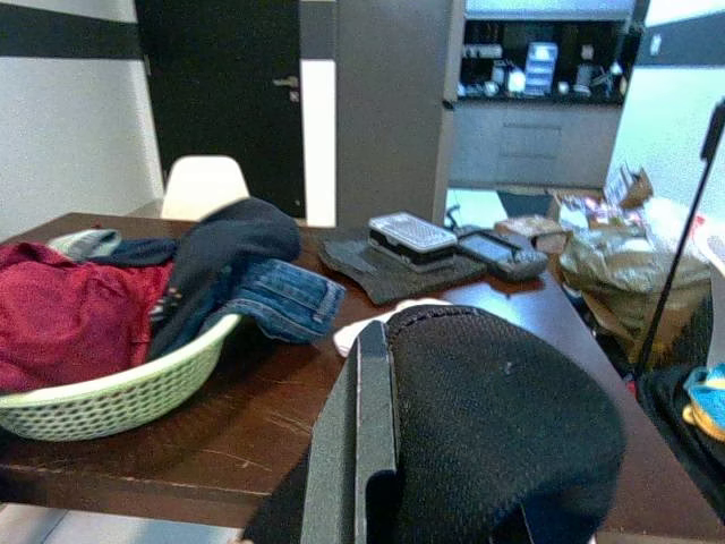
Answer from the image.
In this image, the depth of point (419, 340) is roughly 10cm.
The camera sees point (334, 295) at a depth of 58cm.
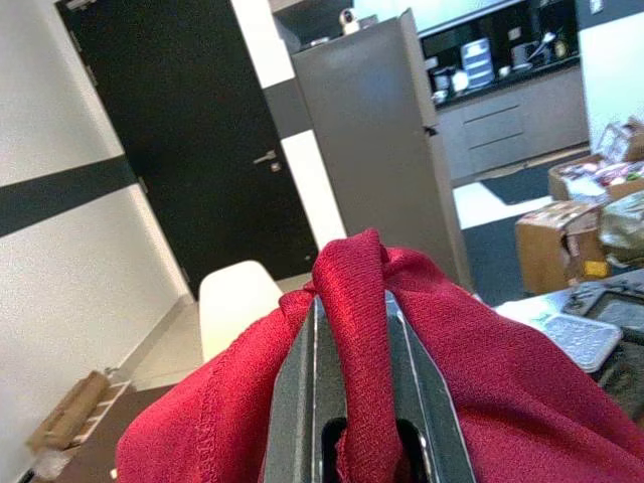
In this image, the depth of point (399, 390) is roughly 7cm.
The camera sees point (584, 435) at a depth of 9cm.
